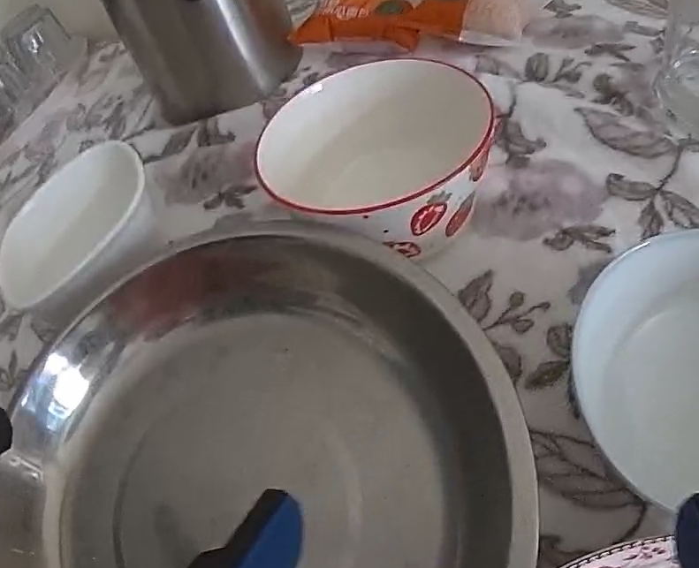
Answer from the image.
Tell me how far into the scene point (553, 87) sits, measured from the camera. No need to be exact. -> ~12 inches.
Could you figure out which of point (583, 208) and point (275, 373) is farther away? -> Point (583, 208).
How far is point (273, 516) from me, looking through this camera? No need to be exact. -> ~4 inches.
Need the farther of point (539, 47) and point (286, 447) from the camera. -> Point (539, 47).
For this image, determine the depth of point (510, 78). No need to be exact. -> ~13 inches.
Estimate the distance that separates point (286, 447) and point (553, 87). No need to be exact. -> ~10 inches.
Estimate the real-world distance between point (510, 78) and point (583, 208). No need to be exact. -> ~4 inches.
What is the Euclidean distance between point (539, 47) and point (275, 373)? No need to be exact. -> ~11 inches.
